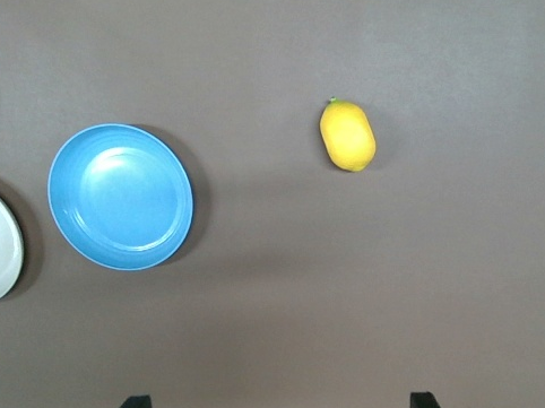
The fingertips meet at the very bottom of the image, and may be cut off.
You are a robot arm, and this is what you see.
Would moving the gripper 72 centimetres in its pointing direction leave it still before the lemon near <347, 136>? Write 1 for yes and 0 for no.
0

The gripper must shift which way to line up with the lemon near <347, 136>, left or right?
Right, as far as I can tell.

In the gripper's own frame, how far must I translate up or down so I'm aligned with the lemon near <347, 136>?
The gripper should go 14.0 centimetres up.

